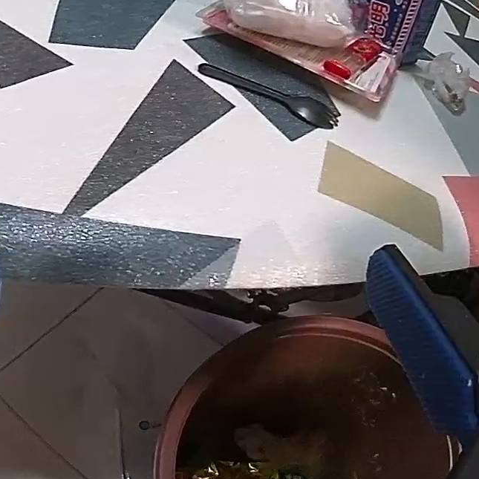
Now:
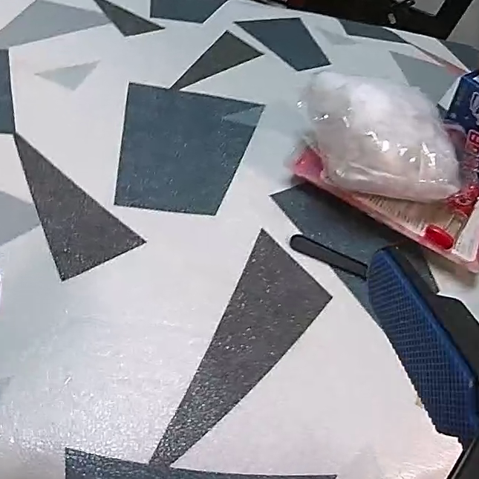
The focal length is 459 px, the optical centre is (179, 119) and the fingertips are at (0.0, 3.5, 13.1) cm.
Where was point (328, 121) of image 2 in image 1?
out of view
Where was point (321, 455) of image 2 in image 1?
[225, 220]
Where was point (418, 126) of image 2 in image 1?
out of view
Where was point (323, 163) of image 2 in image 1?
[229, 13]
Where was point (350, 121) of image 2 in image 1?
out of view
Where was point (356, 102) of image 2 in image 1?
out of view
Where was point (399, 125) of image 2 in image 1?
out of view
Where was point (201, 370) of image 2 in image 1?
[113, 147]
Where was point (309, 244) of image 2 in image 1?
[216, 71]
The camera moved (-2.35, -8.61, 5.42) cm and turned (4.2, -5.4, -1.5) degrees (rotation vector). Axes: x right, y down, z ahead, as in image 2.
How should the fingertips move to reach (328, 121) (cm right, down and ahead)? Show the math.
In image 1: out of view, so can't triangulate
Estimated depth ≈ 27.5 cm
Right of the camera ≈ 9.3 cm
Down from the camera ≈ 0.1 cm
From the fingertips = (right, down, depth) - fingertips = (9.3, 0.1, 27.5) - (0.0, 3.5, 13.1) = (9.3, -3.4, 14.4) cm
If I closed now, would that point be between the fingertips? no
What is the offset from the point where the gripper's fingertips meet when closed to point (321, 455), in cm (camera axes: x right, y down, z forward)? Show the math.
In image 1: (225, 220)
Lens distortion: too large to triangulate
Estimated depth ≈ 15.8 cm
Right of the camera ≈ 6.4 cm
Down from the camera ≈ 15.2 cm
From the fingertips = (right, down, depth) - fingertips = (6.4, 15.2, 15.8) - (0.0, 3.5, 13.1) = (6.4, 11.7, 2.7) cm
If I closed now, would that point be between the fingertips? no
